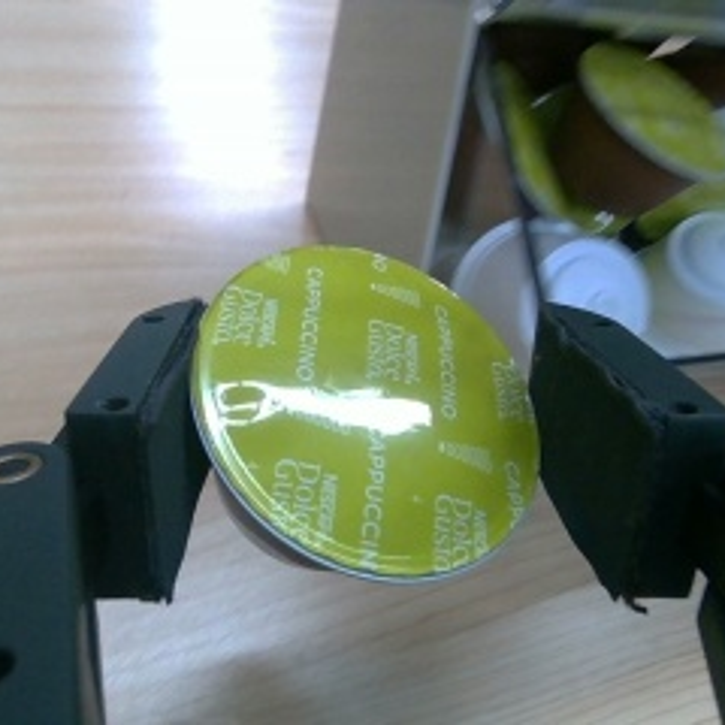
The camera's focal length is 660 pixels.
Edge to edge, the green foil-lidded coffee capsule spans 4.7 cm.
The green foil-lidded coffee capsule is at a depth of 8.2 cm.
